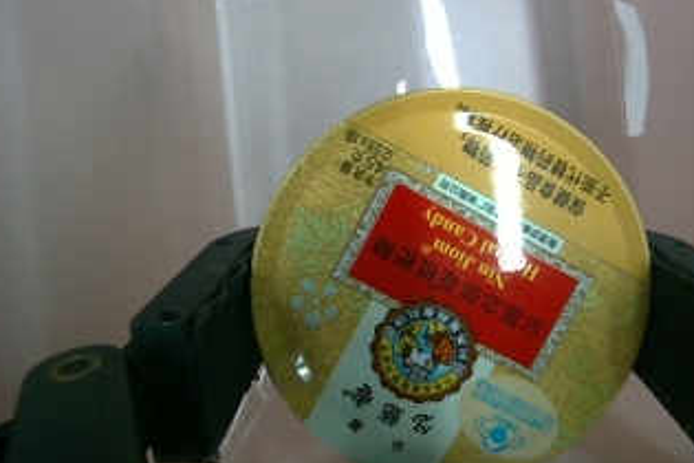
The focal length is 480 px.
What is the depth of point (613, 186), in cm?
8.0
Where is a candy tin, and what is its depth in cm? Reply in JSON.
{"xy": [450, 270], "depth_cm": 8.0}
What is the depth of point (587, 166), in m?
0.08
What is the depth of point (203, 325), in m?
0.07
